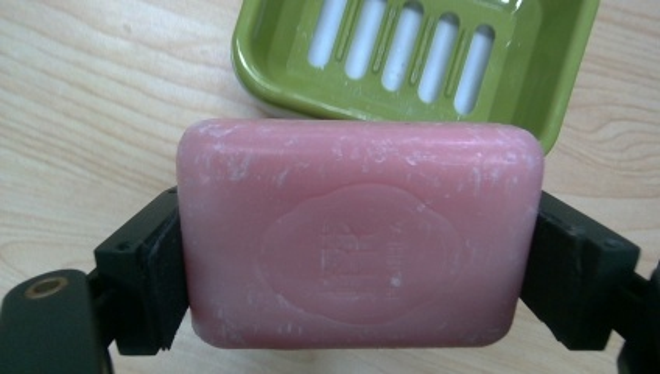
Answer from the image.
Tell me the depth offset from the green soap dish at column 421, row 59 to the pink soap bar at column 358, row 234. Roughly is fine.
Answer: roughly -84 mm
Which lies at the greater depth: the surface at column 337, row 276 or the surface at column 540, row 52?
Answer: the surface at column 540, row 52
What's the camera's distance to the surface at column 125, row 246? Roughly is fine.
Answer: roughly 63 mm
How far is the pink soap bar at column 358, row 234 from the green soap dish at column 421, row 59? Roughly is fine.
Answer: roughly 114 mm
